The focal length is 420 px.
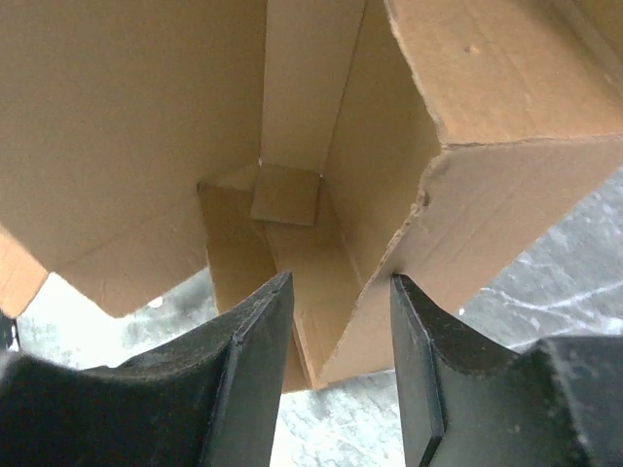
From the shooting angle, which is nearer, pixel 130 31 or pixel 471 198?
pixel 471 198

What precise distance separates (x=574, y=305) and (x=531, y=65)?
258mm

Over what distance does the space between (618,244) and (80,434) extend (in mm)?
374

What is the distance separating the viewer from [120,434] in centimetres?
5.0

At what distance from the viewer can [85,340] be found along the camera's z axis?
0.399 m

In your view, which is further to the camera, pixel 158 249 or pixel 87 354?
pixel 87 354

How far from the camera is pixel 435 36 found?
0.104 m

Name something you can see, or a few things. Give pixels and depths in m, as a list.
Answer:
- box (483, 185): 0.105 m

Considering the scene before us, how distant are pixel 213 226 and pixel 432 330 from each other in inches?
9.83

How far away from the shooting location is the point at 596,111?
0.099 m

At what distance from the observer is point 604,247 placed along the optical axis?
30.9cm

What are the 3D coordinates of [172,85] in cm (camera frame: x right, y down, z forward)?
(-7.3, -7.9, 23.3)

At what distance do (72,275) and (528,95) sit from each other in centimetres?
30.6

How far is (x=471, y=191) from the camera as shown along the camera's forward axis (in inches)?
4.19

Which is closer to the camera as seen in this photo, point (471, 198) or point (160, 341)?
point (471, 198)

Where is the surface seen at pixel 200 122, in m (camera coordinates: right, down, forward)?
(-0.067, -0.068, 0.265)

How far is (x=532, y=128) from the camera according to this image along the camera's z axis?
9.5 centimetres

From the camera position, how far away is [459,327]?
0.091m
